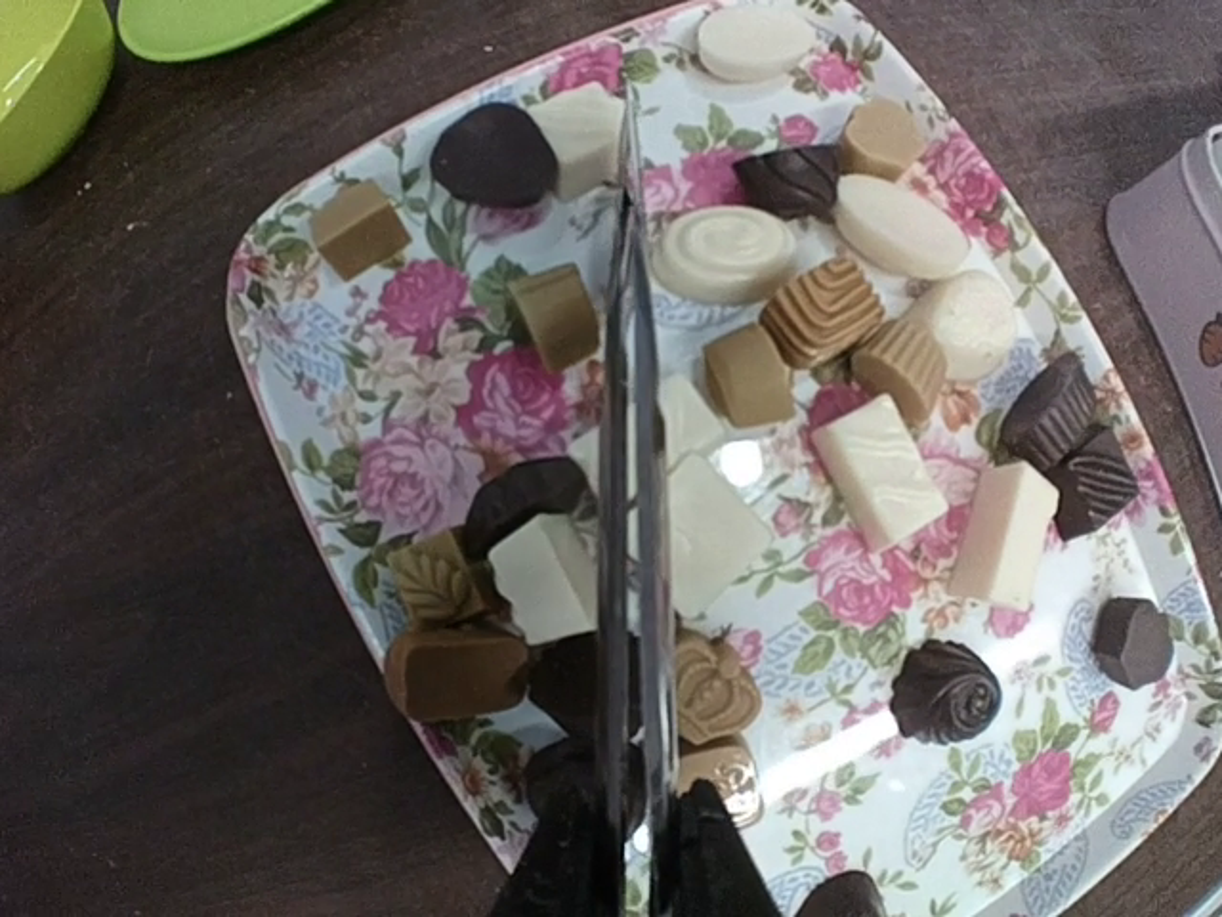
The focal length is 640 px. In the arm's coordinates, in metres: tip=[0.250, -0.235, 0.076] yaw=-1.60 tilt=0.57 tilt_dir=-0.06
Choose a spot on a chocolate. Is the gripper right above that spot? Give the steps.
Chocolate: pixel (948, 696)
Going straight down, the gripper lands at: (635, 810)
Error right in the picture ≈ 0.077 m
Error up in the picture ≈ 0.006 m
Picture right, in the arm's axes = (cos(yaw), sin(yaw)) = (cos(-1.60), sin(-1.60)) = (-0.029, -1.000)
Picture up, in the arm's axes = (-sin(yaw), cos(yaw)) = (1.000, -0.029)
Move = error right × picture right + error up × picture up = 0.077 × (-0.029, -1.000) + 0.006 × (1.000, -0.029) = (0.004, -0.077) m
New position = tip + move = (0.250, -0.235) + (0.004, -0.077) = (0.254, -0.312) m
Distance to move = √(0.004² + (-0.077)²) = 0.077 m
Lined up (within 0.02 m)? 0.077 ≥ 0.02, so no
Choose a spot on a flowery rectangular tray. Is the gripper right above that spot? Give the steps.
Flowery rectangular tray: pixel (396, 396)
Going straight down, the gripper lands at: (635, 810)
Error right in the picture ≈ -0.062 m
Error up in the picture ≈ 0.083 m
Picture right, in the arm's axes = (cos(yaw), sin(yaw)) = (cos(-1.60), sin(-1.60)) = (-0.029, -1.000)
Picture up, in the arm's axes = (-sin(yaw), cos(yaw)) = (1.000, -0.029)
Move = error right × picture right + error up × picture up = -0.062 × (-0.029, -1.000) + 0.083 × (1.000, -0.029) = (0.085, 0.060) m
New position = tip + move = (0.250, -0.235) + (0.085, 0.060) = (0.335, -0.175) m
Distance to move = √(0.085² + 0.060²) = 0.104 m
Lined up (within 0.02 m)? 0.104 ≥ 0.02, so no
